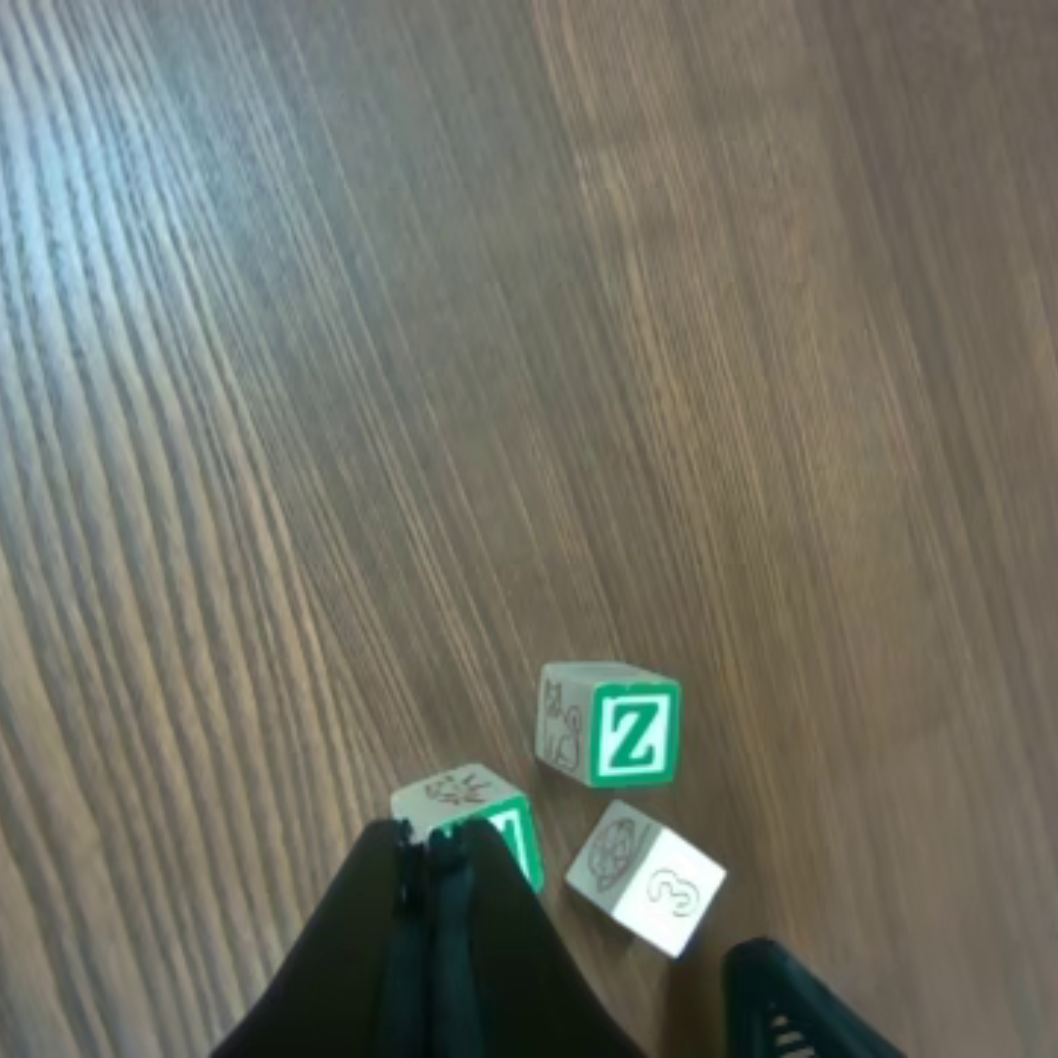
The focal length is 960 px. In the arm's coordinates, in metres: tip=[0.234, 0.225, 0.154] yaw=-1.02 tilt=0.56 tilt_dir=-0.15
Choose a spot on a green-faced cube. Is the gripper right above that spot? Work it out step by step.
Green-faced cube: pixel (609, 703)
Where the gripper would land: (196, 633)
Error right in the image ≈ 0.109 m
Error up in the image ≈ -0.021 m
Image right, in the arm's axes = (cos(yaw), sin(yaw)) = (cos(-1.02), sin(-1.02)) = (0.523, -0.852)
Image up, in the arm's axes = (-sin(yaw), cos(yaw)) = (0.852, 0.523)
Move = error right × image right + error up × image up = 0.109 × (0.523, -0.852) + (-0.021) × (0.852, 0.523) = (0.039, -0.104) m
New position = tip + move = (0.234, 0.225) + (0.039, -0.104) = (0.273, 0.121) m
Distance to move = √(0.039² + (-0.104)²) = 0.111 m
Lined up (within 0.02 m)? 0.111 ≥ 0.02, so no
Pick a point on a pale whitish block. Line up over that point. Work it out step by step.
Pale whitish block: pixel (650, 880)
Where the gripper would land: (196, 633)
Error right in the image ≈ 0.125 m
Error up in the image ≈ -0.074 m
Image right, in the arm's axes = (cos(yaw), sin(yaw)) = (cos(-1.02), sin(-1.02)) = (0.523, -0.852)
Image up, in the arm's axes = (-sin(yaw), cos(yaw)) = (0.852, 0.523)
Move = error right × image right + error up × image up = 0.125 × (0.523, -0.852) + (-0.074) × (0.852, 0.523) = (0.002, -0.145) m
New position = tip + move = (0.234, 0.225) + (0.002, -0.145) = (0.236, 0.080) m
Distance to move = √(0.002² + (-0.145)²) = 0.145 m
Already lined up (within 0.02 m)? 0.145 ≥ 0.02, so no
